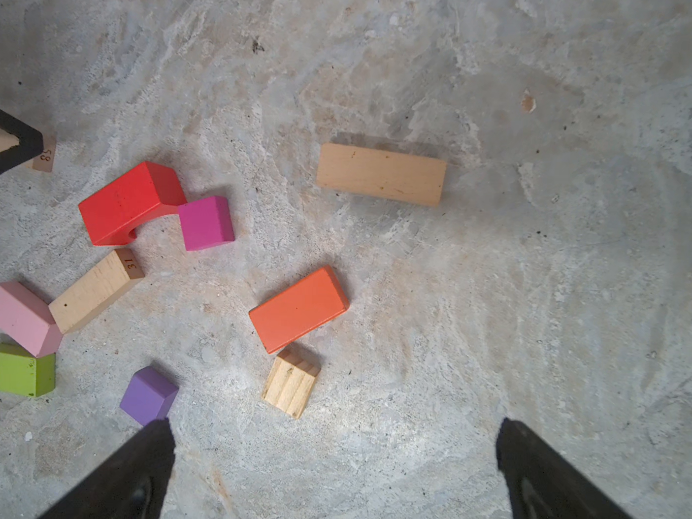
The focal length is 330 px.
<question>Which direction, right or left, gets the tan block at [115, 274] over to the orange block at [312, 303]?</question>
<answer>Right.</answer>
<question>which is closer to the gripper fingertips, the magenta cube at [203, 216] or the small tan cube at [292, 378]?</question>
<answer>The small tan cube.</answer>
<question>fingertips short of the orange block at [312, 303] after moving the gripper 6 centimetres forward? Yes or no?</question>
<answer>Yes.</answer>
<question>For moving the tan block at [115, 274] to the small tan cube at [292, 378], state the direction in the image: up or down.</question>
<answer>Down.</answer>
